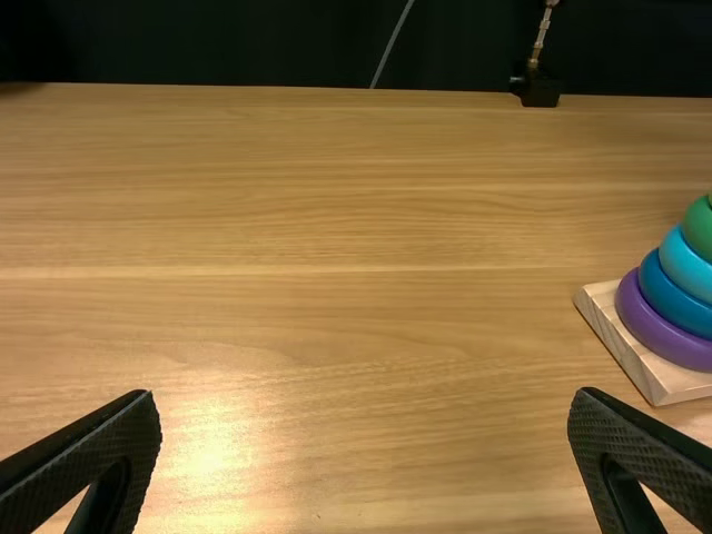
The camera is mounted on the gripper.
- What distance is there between the surface at (x=122, y=135) and the surface at (x=40, y=286) in centimeters? Tell me briefly.
- Approximately 22.4 cm.
- Say the depth of the surface at (x=122, y=135). (Unit: centimeters) Tell me briefly.
- Roughly 45.0 cm from the viewpoint.
- Which object, the surface at (x=2, y=372) or the surface at (x=190, y=273), has more distance to the camera? Answer in a sentence.
- The surface at (x=190, y=273) is further.
